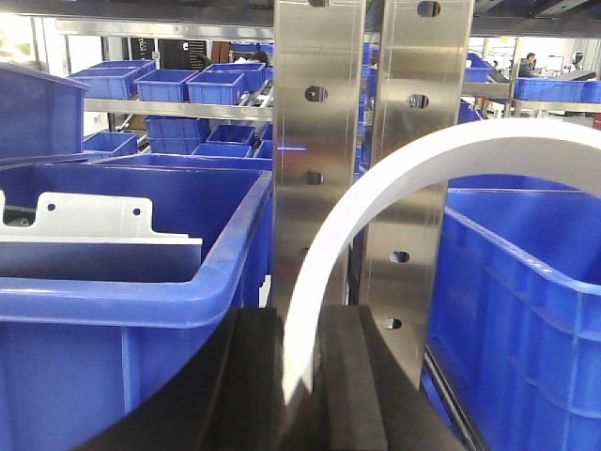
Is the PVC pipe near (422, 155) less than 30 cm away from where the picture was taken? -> Yes
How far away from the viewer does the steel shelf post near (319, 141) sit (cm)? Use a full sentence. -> The distance from the camera to the steel shelf post near (319, 141) is 26.3 cm.
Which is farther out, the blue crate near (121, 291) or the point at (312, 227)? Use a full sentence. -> Comparing the point at (312, 227) and the blue crate near (121, 291), the more distant object is the point at (312, 227).
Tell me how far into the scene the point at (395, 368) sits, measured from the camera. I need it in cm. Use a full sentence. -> The range from the camera to the point at (395, 368) is 8.9 cm.
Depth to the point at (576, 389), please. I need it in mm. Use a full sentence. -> The estimated depth of the point at (576, 389) from the camera is 265 mm.
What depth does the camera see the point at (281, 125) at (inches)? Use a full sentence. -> From the viewpoint of this photo, the point at (281, 125) is 10.4 in away.
